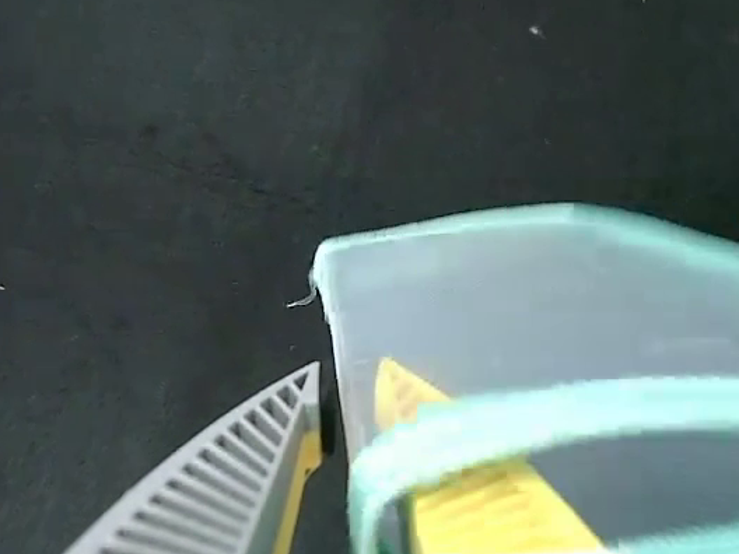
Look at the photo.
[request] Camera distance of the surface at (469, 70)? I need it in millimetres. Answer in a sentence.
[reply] The distance between the lens and the surface at (469, 70) is 308 millimetres.
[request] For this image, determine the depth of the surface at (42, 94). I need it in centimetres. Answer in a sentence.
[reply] Along the camera's viewing axis, the surface at (42, 94) is 30.0 centimetres out.
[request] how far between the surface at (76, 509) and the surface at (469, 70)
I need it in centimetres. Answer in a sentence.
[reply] The Euclidean distance from the surface at (76, 509) to the surface at (469, 70) measures 27.0 centimetres.
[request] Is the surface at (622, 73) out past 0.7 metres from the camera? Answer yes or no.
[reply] No.
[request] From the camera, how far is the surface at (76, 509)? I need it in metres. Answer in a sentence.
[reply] The surface at (76, 509) lies at roughly 0.278 metres from the camera.
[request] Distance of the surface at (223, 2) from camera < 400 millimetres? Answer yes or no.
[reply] Yes.
